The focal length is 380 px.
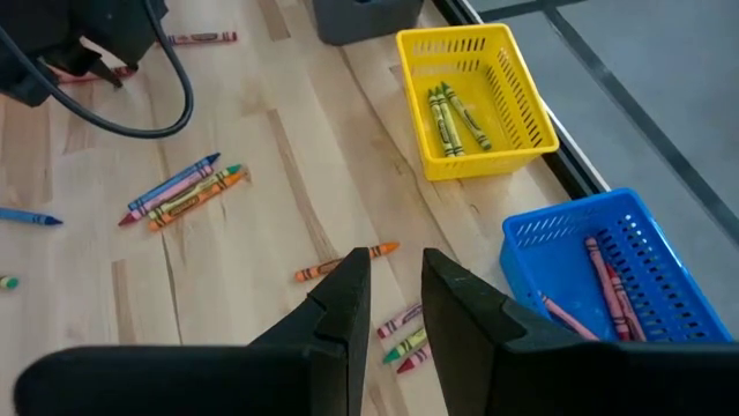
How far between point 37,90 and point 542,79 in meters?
1.630

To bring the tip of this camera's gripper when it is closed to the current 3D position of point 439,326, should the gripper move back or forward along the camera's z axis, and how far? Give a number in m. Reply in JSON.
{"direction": "back", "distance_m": 0.021}

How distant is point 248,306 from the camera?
0.301m

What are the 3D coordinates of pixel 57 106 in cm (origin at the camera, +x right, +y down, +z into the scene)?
(-32.1, -10.2, 38.5)

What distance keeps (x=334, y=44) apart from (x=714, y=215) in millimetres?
1515

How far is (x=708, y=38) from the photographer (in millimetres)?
1665

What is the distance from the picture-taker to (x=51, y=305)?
0.297 meters

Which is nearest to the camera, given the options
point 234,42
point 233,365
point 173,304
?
point 233,365

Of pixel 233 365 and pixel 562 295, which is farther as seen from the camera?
pixel 562 295

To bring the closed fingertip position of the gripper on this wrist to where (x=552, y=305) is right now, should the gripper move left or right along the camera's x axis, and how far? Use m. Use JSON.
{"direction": "right", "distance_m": 0.136}

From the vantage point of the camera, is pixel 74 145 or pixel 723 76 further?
pixel 723 76

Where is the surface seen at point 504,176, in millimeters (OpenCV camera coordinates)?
(130, -28, 358)

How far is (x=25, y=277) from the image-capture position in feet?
1.006

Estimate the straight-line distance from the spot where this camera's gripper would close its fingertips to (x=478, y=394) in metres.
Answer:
0.045

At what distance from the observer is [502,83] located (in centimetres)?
37.5

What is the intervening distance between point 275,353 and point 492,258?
31.2 centimetres

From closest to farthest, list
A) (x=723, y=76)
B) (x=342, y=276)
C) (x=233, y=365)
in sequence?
(x=233, y=365) → (x=342, y=276) → (x=723, y=76)

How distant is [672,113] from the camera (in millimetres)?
1472

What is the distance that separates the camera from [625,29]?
1.682 meters

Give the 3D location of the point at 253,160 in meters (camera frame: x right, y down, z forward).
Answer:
(-0.109, -0.044, 0.361)

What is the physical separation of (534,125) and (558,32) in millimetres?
1655

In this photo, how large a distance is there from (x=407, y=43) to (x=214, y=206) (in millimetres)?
240

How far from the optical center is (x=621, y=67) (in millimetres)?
1575

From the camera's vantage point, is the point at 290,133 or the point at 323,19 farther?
the point at 323,19

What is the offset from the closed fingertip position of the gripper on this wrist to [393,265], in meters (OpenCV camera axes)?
(0.011, 0.032, 0.209)

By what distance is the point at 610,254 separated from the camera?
31.4 centimetres

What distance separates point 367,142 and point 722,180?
1606mm
